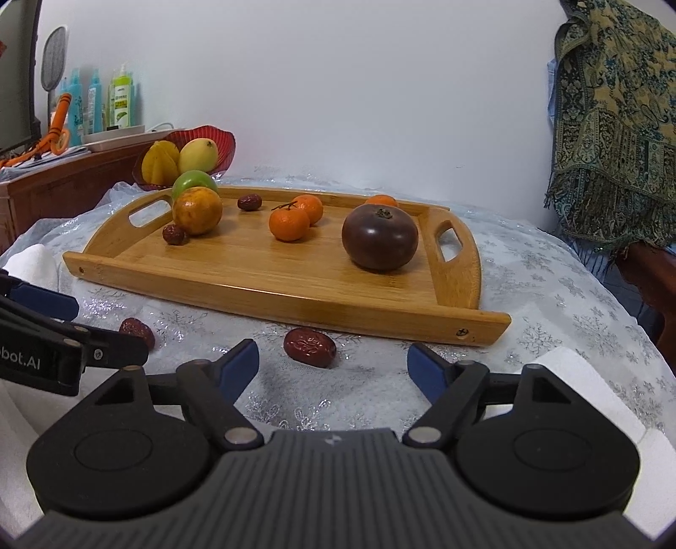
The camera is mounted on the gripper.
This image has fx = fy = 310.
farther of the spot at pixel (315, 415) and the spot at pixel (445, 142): spot at pixel (445, 142)
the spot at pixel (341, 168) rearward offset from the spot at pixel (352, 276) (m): 0.454
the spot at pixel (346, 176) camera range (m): 0.714
